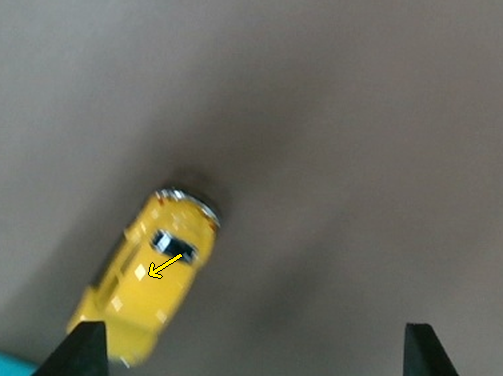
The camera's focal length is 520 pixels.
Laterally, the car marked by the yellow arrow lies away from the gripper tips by 65 mm left.
